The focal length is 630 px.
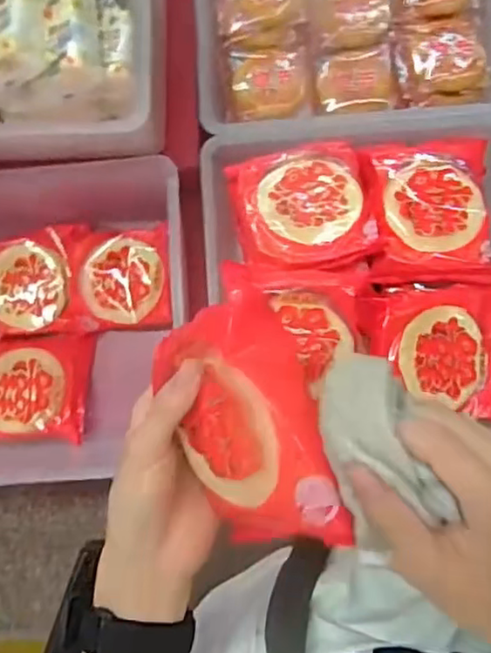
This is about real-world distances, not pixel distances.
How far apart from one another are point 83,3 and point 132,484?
0.368 metres

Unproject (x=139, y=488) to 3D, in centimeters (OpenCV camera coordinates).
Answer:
(-5.8, 9.0, 36.4)

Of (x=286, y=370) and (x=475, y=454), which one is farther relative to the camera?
(x=286, y=370)

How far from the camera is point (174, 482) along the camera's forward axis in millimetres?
377

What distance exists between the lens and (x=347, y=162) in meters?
0.586

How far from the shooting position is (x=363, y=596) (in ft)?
1.371

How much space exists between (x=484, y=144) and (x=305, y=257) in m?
0.209

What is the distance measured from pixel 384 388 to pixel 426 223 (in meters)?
0.322

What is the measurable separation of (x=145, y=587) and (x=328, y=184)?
0.372 meters

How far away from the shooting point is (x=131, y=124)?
0.529 m

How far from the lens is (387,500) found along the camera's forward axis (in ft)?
0.932

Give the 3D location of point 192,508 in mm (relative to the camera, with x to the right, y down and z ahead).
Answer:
(-30, 108, 383)

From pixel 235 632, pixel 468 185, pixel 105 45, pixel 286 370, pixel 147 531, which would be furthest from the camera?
pixel 468 185

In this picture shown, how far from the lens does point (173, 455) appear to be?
37.5 centimetres

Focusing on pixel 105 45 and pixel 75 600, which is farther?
pixel 105 45

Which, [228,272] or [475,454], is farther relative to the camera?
[228,272]

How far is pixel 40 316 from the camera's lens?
747 mm

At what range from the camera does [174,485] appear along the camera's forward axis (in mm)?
377

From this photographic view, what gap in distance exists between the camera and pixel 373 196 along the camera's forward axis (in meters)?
0.589

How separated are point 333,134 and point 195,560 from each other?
1.314 feet

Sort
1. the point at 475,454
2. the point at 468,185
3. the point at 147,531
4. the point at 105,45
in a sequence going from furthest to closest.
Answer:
the point at 468,185 > the point at 105,45 > the point at 147,531 > the point at 475,454

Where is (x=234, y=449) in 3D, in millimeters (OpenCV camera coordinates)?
(-5, 65, 339)
